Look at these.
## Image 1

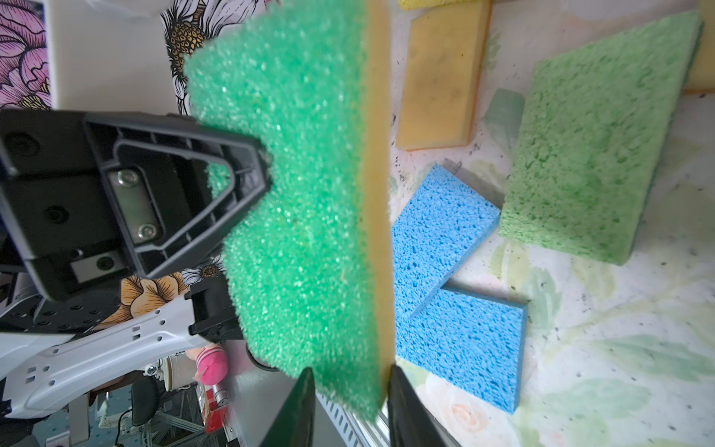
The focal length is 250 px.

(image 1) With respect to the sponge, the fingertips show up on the left side of the frame.
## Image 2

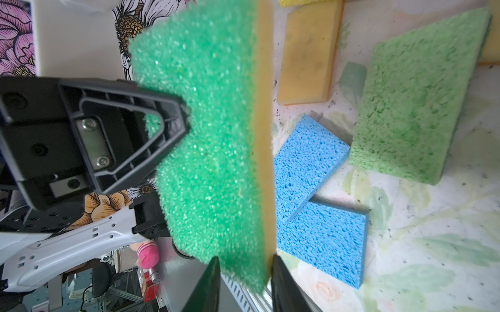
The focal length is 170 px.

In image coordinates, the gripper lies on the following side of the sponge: left.
